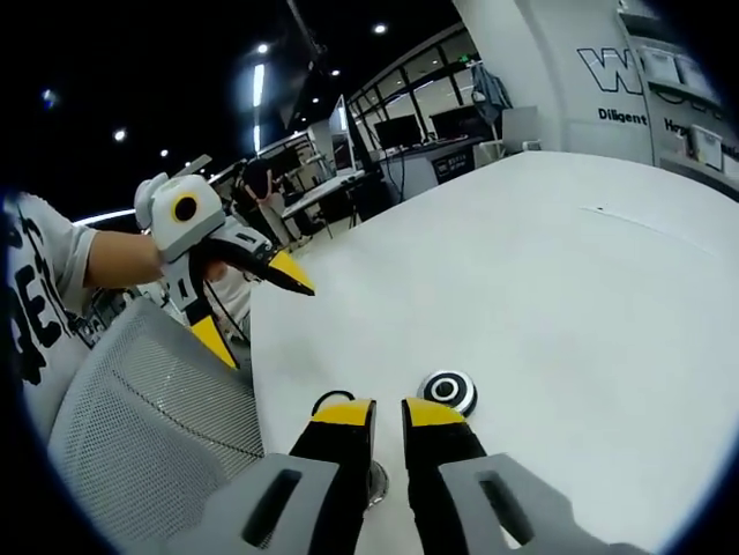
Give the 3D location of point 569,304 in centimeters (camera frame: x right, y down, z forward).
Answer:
(18.2, 2.0, 18.4)

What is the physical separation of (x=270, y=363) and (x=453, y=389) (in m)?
0.230

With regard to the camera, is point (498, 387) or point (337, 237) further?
point (337, 237)

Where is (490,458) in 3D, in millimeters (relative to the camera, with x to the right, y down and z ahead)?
(31, 49, 51)

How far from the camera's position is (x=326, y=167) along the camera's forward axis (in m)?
3.579

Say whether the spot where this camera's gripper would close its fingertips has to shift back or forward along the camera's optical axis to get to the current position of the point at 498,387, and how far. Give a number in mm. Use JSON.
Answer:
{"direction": "forward", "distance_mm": 31}

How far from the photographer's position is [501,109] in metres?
1.619

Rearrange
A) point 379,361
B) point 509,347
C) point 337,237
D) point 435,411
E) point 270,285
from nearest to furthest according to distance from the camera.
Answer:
point 435,411
point 509,347
point 379,361
point 270,285
point 337,237

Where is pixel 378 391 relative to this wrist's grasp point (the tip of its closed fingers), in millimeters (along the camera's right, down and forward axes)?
(-6, 30, 71)

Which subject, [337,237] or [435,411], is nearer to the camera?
[435,411]

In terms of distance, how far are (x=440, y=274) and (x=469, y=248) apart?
71mm

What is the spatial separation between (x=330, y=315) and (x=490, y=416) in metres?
0.236

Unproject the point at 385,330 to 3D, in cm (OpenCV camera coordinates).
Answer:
(0.4, 4.9, 26.0)

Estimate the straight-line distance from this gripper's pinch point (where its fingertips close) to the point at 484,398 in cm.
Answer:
8.1

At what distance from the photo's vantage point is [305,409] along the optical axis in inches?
7.97

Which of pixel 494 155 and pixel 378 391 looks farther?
pixel 494 155

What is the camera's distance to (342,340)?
0.887 feet

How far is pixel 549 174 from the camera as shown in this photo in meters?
0.505

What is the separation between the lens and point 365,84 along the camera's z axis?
3.347 metres

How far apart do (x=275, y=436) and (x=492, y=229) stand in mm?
403

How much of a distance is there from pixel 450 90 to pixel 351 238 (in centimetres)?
344.9

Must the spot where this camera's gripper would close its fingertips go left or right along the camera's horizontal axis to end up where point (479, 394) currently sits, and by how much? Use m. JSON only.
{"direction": "right", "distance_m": 0.070}

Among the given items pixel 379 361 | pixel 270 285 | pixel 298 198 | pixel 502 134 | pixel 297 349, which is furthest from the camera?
pixel 502 134

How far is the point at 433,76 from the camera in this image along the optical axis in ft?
8.402

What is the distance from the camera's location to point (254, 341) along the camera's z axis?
1.101 feet

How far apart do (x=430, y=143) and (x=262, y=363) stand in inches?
99.69

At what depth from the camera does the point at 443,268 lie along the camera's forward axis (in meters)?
0.316
